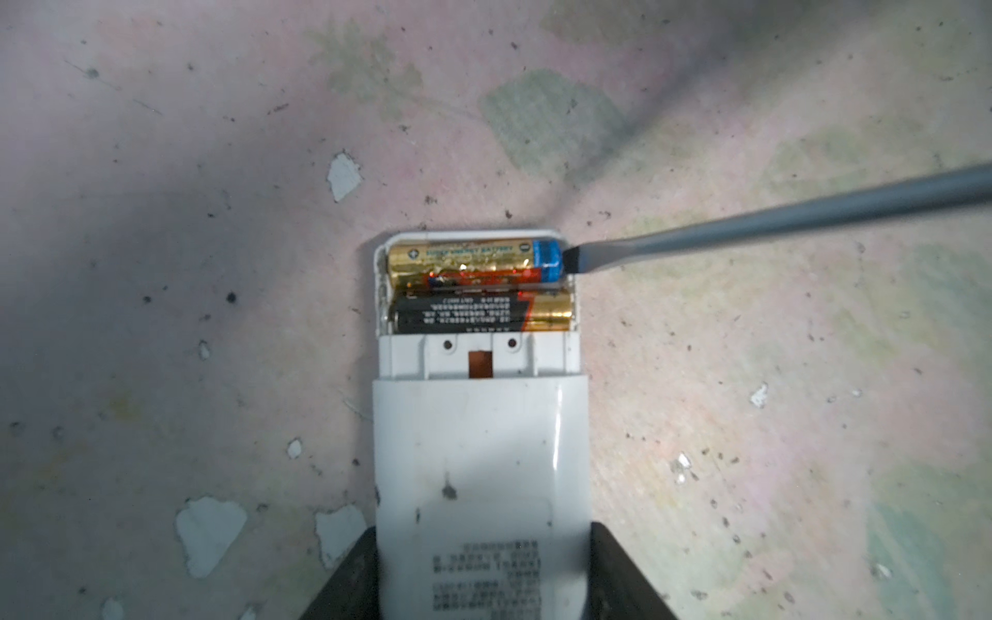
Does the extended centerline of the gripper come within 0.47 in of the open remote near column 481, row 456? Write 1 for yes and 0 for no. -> 0
